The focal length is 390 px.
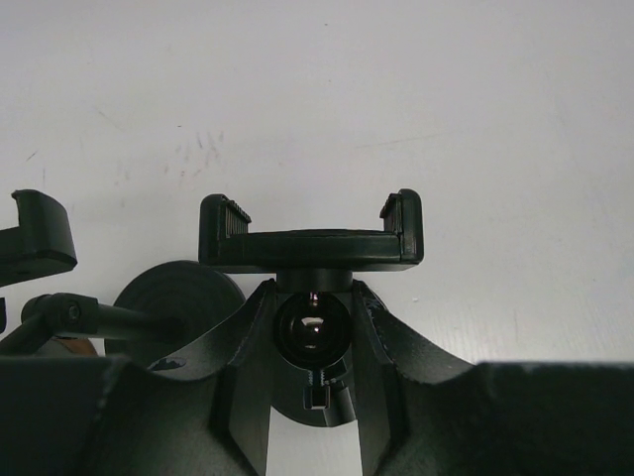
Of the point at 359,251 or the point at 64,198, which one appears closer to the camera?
the point at 359,251

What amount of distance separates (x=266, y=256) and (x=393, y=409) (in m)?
0.08

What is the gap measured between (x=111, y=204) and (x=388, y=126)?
0.843ft

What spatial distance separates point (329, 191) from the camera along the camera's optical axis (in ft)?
1.10

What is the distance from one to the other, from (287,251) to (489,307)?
0.23 meters

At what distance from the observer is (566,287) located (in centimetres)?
30.1

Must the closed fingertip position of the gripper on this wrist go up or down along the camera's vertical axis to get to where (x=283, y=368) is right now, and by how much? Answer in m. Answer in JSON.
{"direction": "down", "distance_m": 0.073}

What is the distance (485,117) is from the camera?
34.6 centimetres

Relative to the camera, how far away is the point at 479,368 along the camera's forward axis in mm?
34

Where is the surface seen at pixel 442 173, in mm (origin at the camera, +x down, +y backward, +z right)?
(-61, -333, 106)

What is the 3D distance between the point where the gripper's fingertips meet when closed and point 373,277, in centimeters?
16.9

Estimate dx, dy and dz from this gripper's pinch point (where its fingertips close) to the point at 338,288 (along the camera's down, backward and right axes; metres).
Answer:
(-0.003, 0.020, 0.008)

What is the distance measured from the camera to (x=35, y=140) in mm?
367

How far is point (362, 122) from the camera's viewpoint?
1.152 feet

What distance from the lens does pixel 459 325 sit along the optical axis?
29.8 cm

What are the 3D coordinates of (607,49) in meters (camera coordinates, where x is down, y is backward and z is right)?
(-0.181, -0.358, 0.268)

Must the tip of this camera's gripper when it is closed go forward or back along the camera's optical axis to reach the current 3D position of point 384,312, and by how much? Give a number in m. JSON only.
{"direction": "back", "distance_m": 0.042}

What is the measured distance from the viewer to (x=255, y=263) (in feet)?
0.41

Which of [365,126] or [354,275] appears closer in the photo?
[354,275]

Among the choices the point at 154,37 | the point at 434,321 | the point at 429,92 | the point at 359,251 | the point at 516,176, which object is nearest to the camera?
the point at 359,251

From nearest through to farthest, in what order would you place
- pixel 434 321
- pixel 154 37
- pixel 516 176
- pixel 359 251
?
1. pixel 359 251
2. pixel 434 321
3. pixel 516 176
4. pixel 154 37

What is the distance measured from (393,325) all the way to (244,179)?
10.62 inches

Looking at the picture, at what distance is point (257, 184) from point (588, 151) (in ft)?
0.95

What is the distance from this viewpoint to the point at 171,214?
0.34 metres

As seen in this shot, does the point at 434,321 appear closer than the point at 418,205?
No

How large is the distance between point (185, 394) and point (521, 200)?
0.34 m

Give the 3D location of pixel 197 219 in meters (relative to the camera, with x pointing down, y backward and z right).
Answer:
(-0.021, -0.334, -0.105)
